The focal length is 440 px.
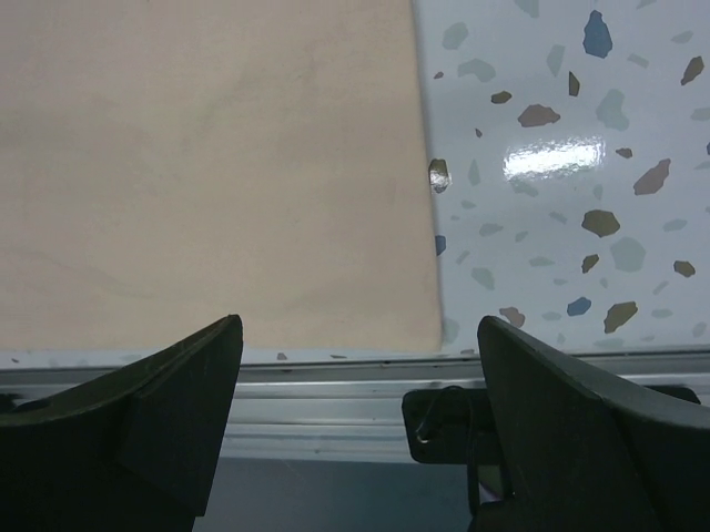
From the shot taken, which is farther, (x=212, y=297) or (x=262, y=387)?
(x=262, y=387)

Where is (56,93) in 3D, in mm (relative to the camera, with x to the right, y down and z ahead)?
(-197, -115, 275)

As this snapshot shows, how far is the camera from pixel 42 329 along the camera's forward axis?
383mm

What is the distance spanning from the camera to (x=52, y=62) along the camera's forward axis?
266mm

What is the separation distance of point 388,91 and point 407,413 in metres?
0.23

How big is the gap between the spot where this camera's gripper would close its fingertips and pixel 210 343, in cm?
5.1

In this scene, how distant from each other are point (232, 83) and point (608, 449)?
0.26 metres

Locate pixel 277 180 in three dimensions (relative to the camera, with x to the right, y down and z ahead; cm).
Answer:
(-5.4, -5.9, 27.6)

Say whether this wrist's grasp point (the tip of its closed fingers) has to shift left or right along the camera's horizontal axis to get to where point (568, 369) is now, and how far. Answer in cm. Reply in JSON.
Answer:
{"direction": "right", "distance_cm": 4.6}

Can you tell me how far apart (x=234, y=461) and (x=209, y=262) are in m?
0.22

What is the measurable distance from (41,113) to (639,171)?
0.37m

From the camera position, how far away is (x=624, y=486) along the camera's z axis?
0.07 metres

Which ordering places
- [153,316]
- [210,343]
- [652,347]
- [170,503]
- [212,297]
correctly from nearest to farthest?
[170,503] → [210,343] → [652,347] → [212,297] → [153,316]

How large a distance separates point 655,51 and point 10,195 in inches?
16.65

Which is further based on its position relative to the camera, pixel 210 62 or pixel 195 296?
pixel 195 296

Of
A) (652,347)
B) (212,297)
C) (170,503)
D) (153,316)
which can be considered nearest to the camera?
(170,503)

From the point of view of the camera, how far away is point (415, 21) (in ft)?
0.74

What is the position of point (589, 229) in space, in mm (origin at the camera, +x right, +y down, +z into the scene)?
(134, -26, 257)

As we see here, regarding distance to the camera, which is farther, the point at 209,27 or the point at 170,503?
the point at 209,27

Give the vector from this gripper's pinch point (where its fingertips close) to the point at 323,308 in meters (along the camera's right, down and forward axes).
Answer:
(-0.028, 0.008, 0.166)

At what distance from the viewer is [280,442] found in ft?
1.29

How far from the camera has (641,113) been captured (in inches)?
8.85

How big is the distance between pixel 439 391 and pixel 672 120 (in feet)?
0.74

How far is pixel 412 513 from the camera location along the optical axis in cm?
40.2

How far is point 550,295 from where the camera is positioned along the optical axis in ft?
0.92

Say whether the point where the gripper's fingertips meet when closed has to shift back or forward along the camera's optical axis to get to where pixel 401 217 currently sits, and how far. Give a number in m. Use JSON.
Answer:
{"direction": "forward", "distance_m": 0.124}

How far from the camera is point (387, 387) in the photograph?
341 mm
